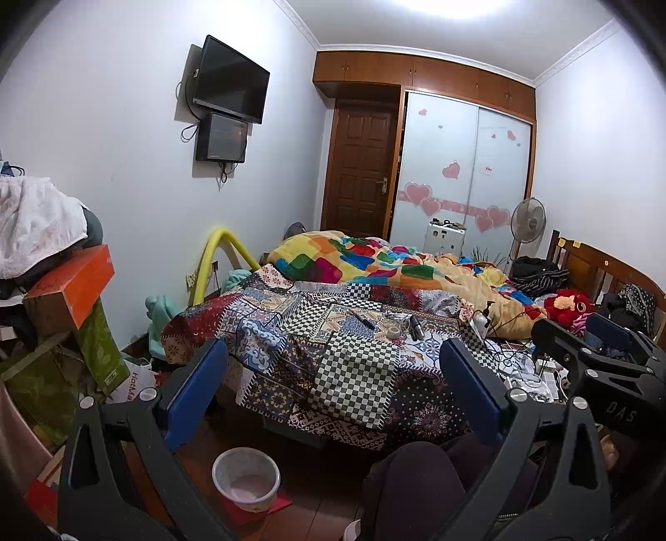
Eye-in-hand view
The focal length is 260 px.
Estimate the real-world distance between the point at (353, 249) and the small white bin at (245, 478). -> Estimated: 4.0 feet.
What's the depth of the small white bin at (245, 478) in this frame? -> It's roughly 1.9 feet from the lens.
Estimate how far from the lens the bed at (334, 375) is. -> It's roughly 2.0 feet from the lens.
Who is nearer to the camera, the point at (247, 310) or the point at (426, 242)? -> That's the point at (247, 310).
